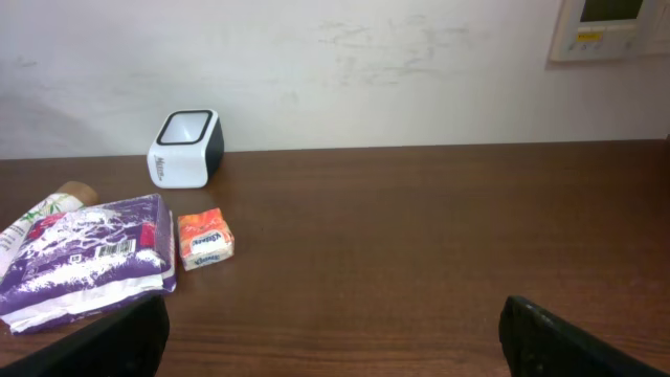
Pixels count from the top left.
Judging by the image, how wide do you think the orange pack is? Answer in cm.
5.2 centimeters.
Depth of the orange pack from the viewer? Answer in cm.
36.9 centimeters.
